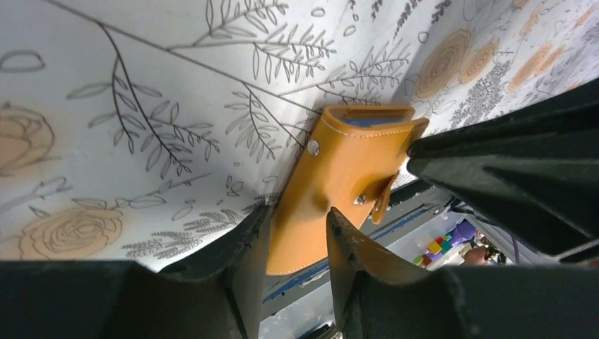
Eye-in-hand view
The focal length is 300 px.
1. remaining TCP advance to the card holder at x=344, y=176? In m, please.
The card holder at x=344, y=176 is 0.007 meters ahead.
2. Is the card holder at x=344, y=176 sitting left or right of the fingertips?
I'd say right.
